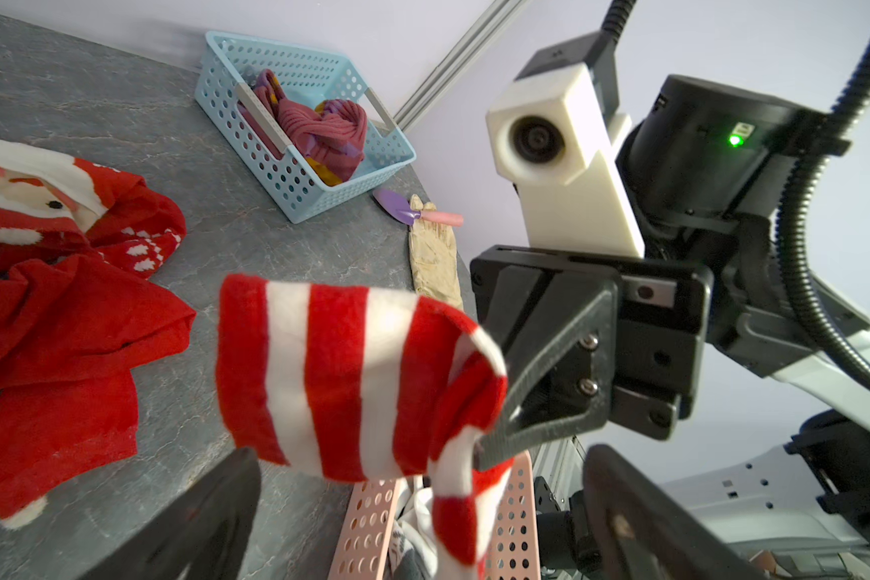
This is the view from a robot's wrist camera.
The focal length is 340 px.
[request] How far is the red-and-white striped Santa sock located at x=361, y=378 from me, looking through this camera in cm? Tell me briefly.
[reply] I'd say 10 centimetres.
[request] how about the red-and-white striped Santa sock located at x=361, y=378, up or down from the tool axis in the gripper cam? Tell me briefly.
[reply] That's a move up.
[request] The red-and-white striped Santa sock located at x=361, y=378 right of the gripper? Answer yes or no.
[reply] no
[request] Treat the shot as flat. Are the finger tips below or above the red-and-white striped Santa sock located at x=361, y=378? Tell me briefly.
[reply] In the shot, the finger tips are below the red-and-white striped Santa sock located at x=361, y=378.
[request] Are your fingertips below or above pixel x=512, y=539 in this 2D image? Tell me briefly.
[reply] The fingertips appear above pixel x=512, y=539 in the 2D image.
